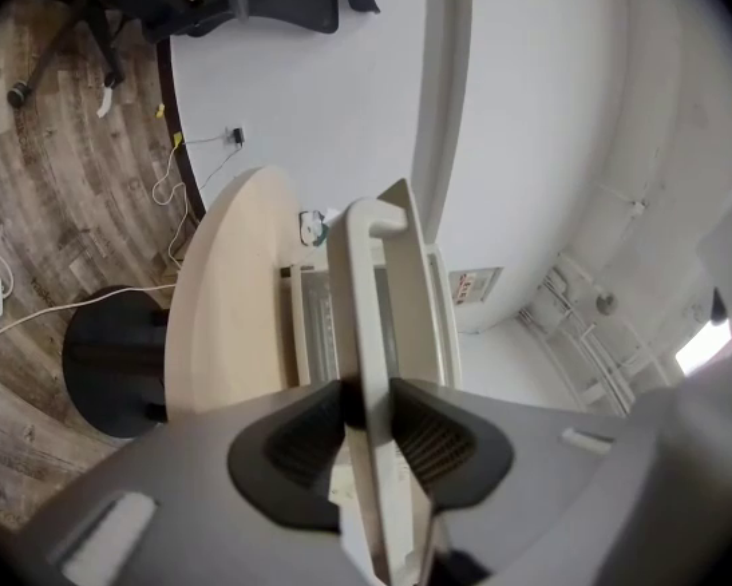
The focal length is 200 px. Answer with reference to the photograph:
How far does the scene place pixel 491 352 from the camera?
1.949m

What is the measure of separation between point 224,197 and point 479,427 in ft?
0.796

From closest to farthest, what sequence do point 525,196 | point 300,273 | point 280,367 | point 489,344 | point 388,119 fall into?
1. point 280,367
2. point 300,273
3. point 388,119
4. point 525,196
5. point 489,344

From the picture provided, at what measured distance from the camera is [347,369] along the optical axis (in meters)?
0.101

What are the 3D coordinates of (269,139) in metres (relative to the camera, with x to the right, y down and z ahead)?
(-0.462, -0.740, 0.764)

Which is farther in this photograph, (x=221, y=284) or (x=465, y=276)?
(x=465, y=276)

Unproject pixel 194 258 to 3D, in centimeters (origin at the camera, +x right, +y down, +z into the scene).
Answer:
(-12.2, -2.4, 11.6)

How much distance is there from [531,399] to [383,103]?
2.625m

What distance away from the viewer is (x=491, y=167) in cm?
90.9

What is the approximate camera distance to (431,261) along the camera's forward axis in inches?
12.88

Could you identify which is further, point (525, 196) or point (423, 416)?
point (525, 196)

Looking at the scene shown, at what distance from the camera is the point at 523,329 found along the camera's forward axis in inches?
83.37

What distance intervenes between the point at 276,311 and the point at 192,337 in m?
0.173

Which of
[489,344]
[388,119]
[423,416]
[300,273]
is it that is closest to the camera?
[423,416]

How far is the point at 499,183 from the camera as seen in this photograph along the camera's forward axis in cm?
98.7

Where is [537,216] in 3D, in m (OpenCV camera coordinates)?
(1.294, -0.566, 1.196)

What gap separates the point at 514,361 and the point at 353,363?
2.480 m

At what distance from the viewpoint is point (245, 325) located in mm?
171

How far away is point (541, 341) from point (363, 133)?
2689 millimetres

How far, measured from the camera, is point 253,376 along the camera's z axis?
0.559 ft

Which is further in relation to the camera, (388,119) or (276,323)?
(388,119)

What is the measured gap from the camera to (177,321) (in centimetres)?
9.5

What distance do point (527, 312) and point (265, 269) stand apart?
2.830 m
